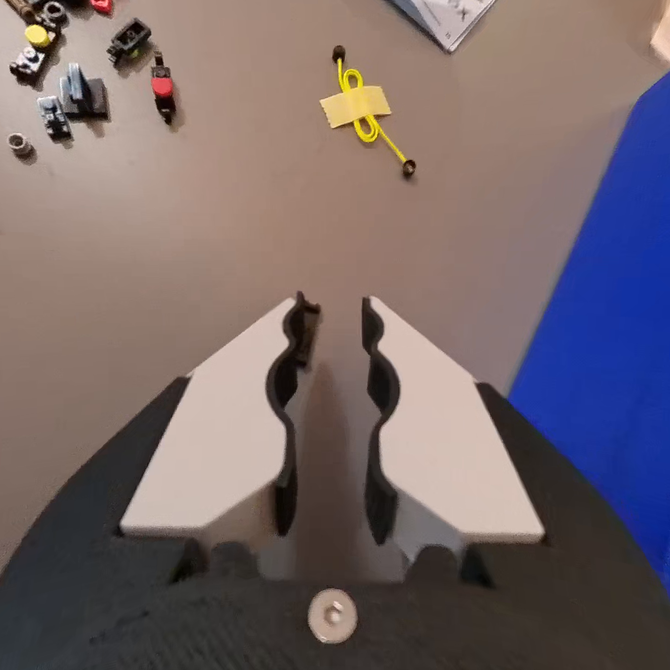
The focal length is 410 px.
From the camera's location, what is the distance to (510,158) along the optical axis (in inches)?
8.68

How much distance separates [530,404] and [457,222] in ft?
0.313

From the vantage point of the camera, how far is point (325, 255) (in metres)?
0.188

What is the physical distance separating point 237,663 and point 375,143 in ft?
0.682

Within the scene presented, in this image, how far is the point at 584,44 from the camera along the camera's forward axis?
0.245 metres

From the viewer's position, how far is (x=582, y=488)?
7.0 centimetres

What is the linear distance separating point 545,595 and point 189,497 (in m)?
0.055

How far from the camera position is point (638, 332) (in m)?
0.137

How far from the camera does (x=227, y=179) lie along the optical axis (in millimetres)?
183

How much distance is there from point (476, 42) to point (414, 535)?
0.260m

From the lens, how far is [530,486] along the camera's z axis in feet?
0.230

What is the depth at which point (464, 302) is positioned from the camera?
0.201 meters

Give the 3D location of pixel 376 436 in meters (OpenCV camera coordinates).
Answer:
(0.008, 0.020, 0.080)

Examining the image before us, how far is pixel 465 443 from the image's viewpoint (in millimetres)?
78

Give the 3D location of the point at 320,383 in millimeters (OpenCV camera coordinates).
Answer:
(-7, 22, 179)

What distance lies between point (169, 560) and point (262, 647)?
0.020 metres

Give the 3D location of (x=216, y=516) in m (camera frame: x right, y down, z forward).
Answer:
(-0.019, 0.029, 0.065)

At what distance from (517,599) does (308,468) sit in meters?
0.125
